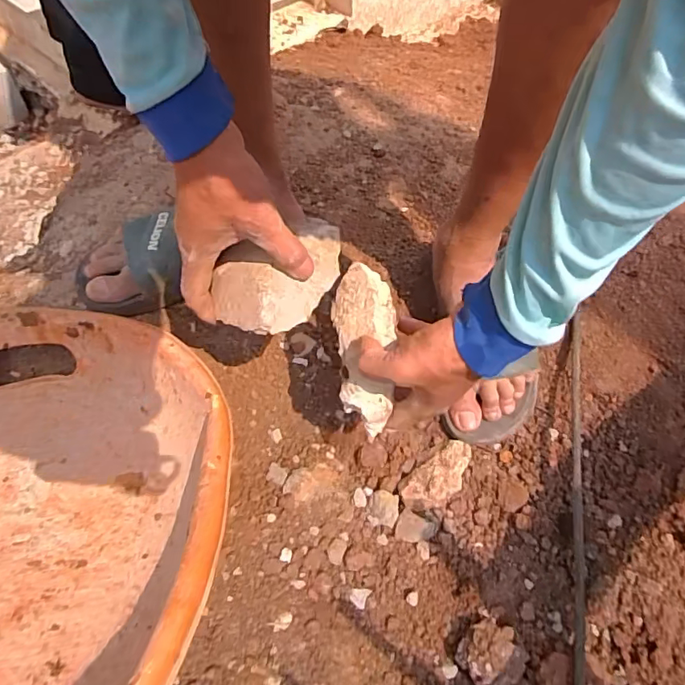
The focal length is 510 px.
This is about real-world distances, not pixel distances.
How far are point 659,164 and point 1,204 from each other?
1293 mm

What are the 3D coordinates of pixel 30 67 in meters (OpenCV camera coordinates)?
(-0.908, -0.807, 1.484)

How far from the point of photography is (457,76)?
1.040 m

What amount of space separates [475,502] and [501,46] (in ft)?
1.319

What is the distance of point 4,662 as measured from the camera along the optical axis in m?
0.400

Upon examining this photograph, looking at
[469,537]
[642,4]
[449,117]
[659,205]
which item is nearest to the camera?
[642,4]

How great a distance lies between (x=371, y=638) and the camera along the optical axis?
0.430 metres

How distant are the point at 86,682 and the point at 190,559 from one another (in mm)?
145

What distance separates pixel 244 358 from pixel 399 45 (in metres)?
1.070

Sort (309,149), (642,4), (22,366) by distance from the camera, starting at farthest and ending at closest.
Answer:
(309,149), (22,366), (642,4)

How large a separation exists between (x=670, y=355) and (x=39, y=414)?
25.21 inches

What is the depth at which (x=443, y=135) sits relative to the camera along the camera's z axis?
31.62 inches

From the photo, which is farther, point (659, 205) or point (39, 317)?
point (39, 317)

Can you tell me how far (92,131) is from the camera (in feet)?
4.198

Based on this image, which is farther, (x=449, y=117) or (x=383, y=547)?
(x=449, y=117)

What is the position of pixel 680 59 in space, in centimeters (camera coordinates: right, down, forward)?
(13.4, -11.2, 18.5)

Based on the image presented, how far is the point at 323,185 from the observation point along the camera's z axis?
0.731 metres

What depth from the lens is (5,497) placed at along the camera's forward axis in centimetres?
46.7

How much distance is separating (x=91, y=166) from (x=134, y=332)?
466 mm

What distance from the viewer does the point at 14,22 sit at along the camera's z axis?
59.43 inches

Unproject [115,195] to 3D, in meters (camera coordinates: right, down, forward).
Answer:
(-0.315, -0.207, 0.719)

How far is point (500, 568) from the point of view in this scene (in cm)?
46.2

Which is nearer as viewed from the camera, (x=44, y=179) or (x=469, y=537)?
(x=469, y=537)
